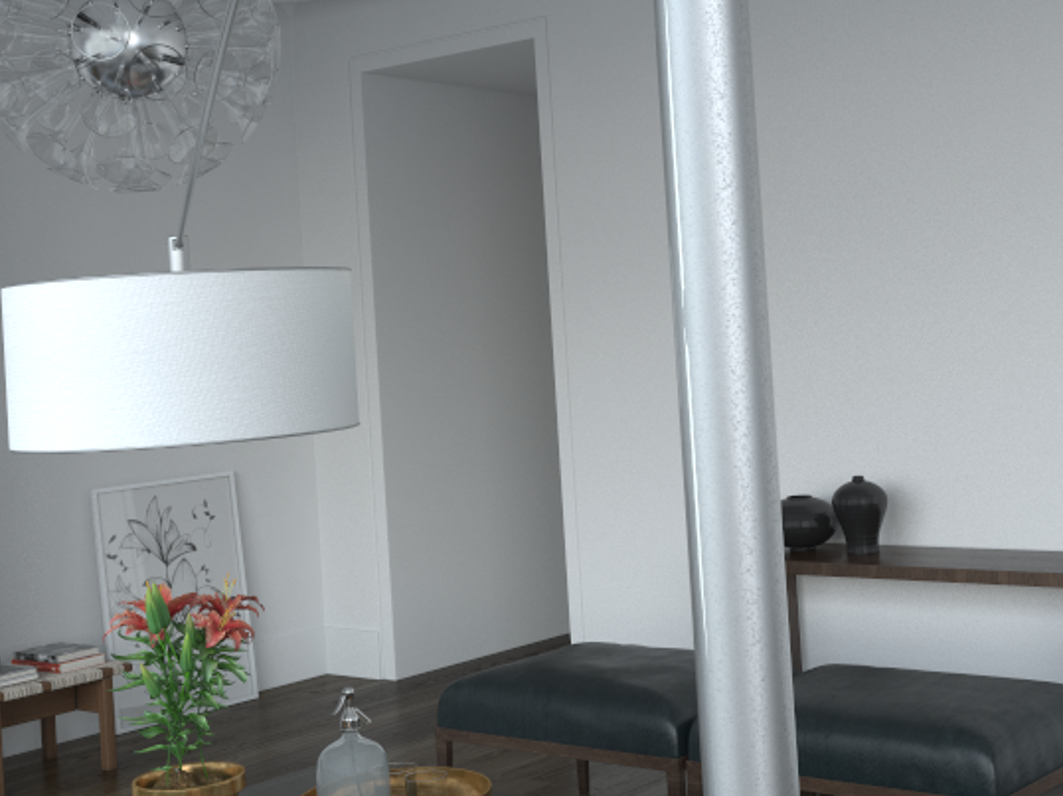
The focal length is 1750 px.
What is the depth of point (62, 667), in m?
5.881
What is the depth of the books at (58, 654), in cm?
590.2
